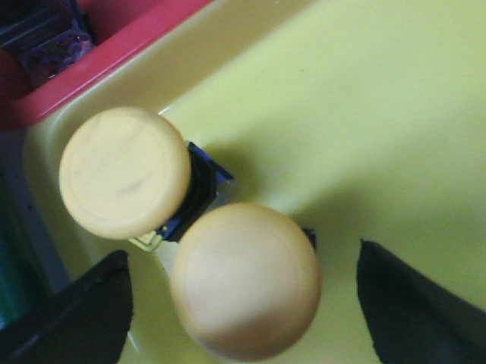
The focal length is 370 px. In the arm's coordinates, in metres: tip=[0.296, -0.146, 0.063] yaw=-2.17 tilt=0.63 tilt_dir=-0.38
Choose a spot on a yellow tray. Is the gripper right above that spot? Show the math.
Yellow tray: at (380, 114)
Where the gripper would land: (249, 276)
Offset right in the picture ≈ 0.056 m
Offset up in the picture ≈ 0.069 m
Picture right, in the arm's axes = (cos(yaw), sin(yaw)) = (cos(-2.17), sin(-2.17)) = (-0.564, -0.826)
Picture up, in the arm's axes = (-sin(yaw), cos(yaw)) = (0.826, -0.564)
Move = offset right × picture right + offset up × picture up = 0.056 × (-0.564, -0.826) + 0.069 × (0.826, -0.564) = (0.025, -0.085) m
Goal = tip + move = (0.296, -0.146) + (0.025, -0.085) = (0.321, -0.231) m
Length of the move = √(0.025² + (-0.085)²) = 0.089 m
Lined up (within 0.02 m)? 0.089 ≥ 0.02, so no
